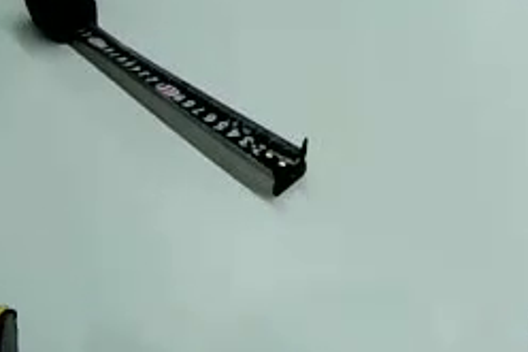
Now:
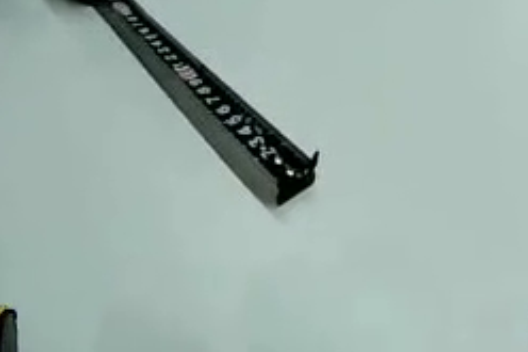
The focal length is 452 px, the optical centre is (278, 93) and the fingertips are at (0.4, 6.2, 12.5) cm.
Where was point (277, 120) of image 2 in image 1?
[261, 123]
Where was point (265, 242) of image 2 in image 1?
[260, 233]
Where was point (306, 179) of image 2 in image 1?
[298, 167]
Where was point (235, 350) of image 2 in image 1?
[233, 349]
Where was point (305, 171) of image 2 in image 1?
[297, 160]
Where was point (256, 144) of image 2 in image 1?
[246, 143]
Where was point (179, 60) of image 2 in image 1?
[161, 81]
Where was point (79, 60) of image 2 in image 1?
[58, 91]
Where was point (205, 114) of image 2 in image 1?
[192, 124]
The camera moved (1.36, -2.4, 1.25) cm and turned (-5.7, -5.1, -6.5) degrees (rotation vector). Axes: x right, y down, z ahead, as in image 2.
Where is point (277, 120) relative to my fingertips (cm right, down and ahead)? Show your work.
Same point in image 1: (261, 123)
Lens distortion: small
Corrected for the turn = (261, 123) rotated by (5.7, 5.1, 6.5) degrees = (300, 78)
Shift in y = 78 - 120 = -42 px
Pixels from centre = 78 - 93 = -15 px
Depth = (focal length × move down - pixels from centre × move ahead) / shift = (452 × (-2.4) - (-15) × 1.25) / (-42) = (-1084.8 - (-18.75)) / (-42) = -1066.05 / (-42) = 25.4 cm
Right of the camera = (x - centre x) × depth / focal length = (277 - 278) × 25.4 / 452 = -0.1 cm
Down from the camera = (y - centre y) × depth / focal length = (120 - 93) × 25.4 / 452 = 1.5 cm
Offset = (right, down, depth) - fingertips = (-0.1, 1.5, 25.4) - (0.4, 6.2, 12.5) = (-0.5, -4.7, 12.9) cm
Is that point where the fingertips would close? no
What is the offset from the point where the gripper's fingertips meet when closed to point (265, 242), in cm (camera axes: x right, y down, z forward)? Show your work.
Same point in image 1: (260, 233)
Lens distortion: small
Corrected for the turn = (260, 233) rotated by (5.7, 5.1, 6.5) degrees = (287, 184)
Shift in y = 184 - 242 = -58 px
Pixels from centre = 184 - 93 = 91 px
Depth = (focal length × move down - pixels from centre × move ahead) / shift = (452 × (-2.4) - 91 × 1.25) / (-58) = (-1084.8 - 113.75) / (-58) = -1198.55 / (-58) = 20.7 cm
Right of the camera ≈ -0.6 cm
Down from the camera ≈ 7.1 cm
Offset = (right, down, depth) - fingertips = (-0.6, 7.1, 20.7) - (0.4, 6.2, 12.5) = (-1.0, 0.9, 8.2) cm
Is that point where the fingertips would close? no
